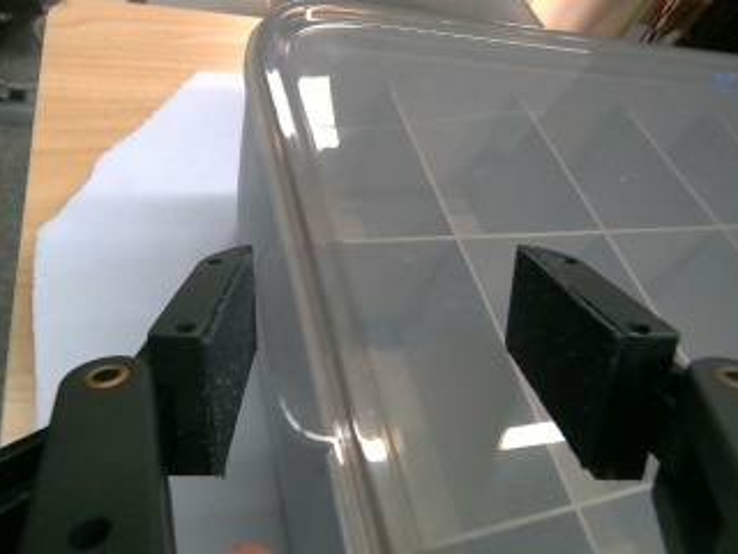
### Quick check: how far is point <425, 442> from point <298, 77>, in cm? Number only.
12

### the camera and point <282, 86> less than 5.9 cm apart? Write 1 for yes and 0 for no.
0

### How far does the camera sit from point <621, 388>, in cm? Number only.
7

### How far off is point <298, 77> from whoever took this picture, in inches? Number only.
6

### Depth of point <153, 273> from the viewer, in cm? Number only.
18

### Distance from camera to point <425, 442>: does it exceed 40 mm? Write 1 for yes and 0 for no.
1

